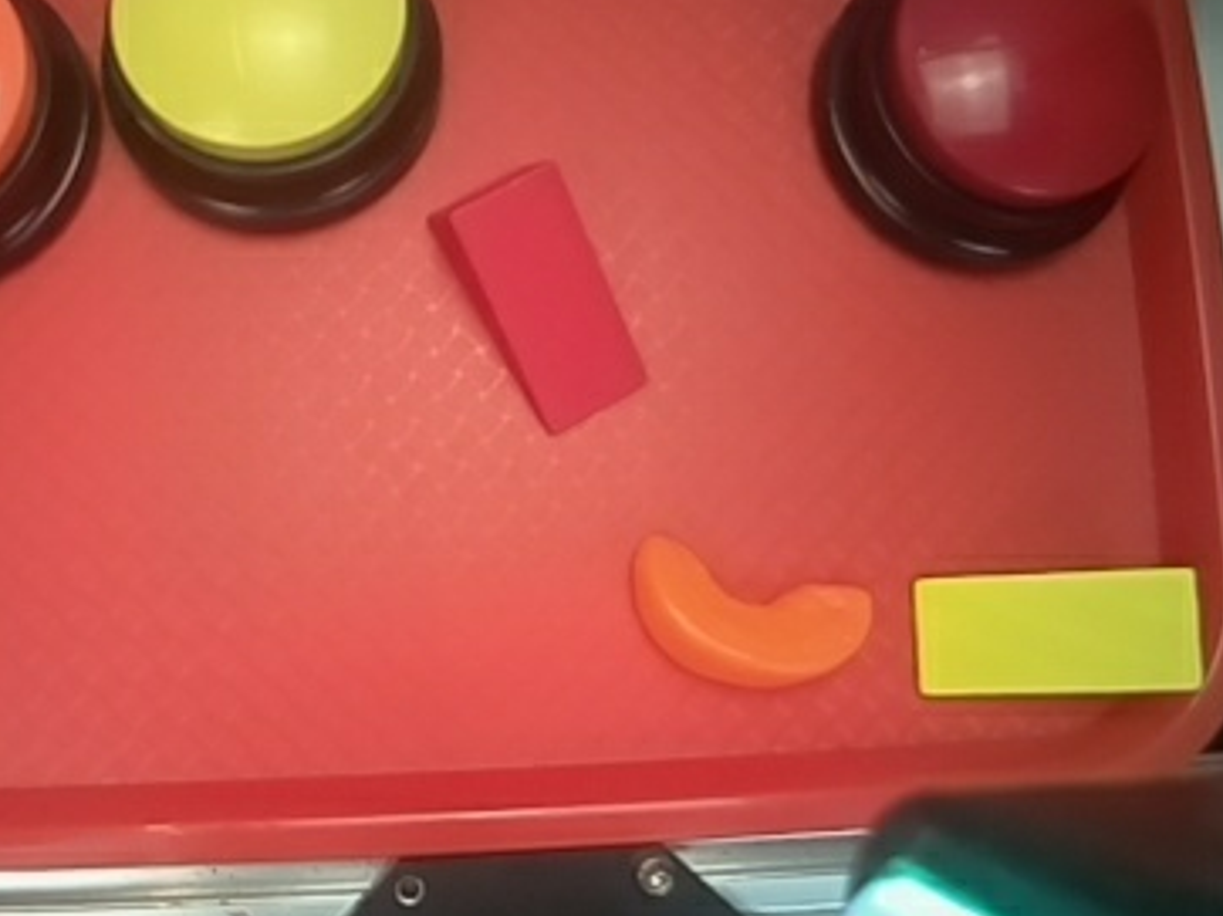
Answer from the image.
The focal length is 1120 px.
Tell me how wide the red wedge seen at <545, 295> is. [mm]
Approx. 33 mm
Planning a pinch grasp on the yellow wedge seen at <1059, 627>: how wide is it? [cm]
Approx. 3.1 cm
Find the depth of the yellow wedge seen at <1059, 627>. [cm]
Approx. 28.0 cm
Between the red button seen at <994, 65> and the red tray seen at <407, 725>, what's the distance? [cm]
Approx. 21.7 cm
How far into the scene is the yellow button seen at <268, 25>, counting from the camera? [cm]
Approx. 26.0 cm
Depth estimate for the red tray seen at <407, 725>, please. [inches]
Approx. 11.3 in
